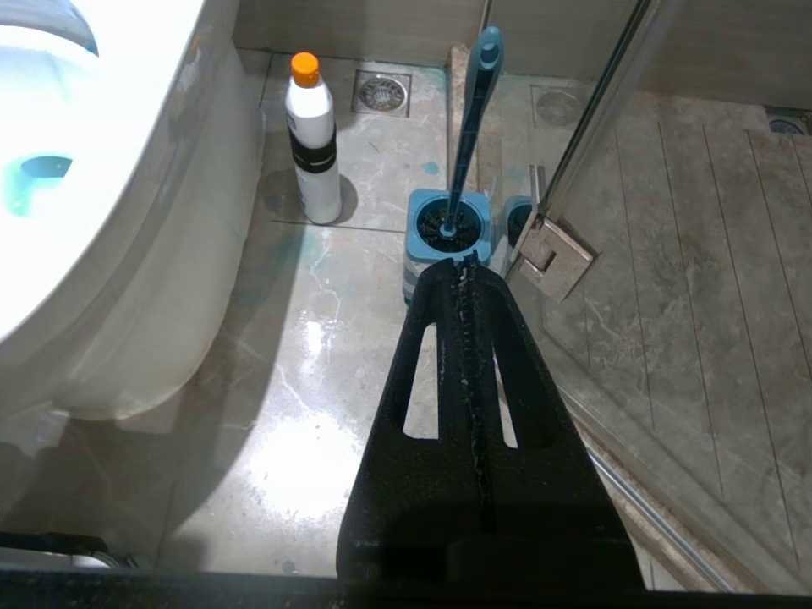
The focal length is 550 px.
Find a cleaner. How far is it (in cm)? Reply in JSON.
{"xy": [312, 139], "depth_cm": 68.1}
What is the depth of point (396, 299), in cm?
80.4
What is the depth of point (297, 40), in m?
0.960
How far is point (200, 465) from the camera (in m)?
0.692
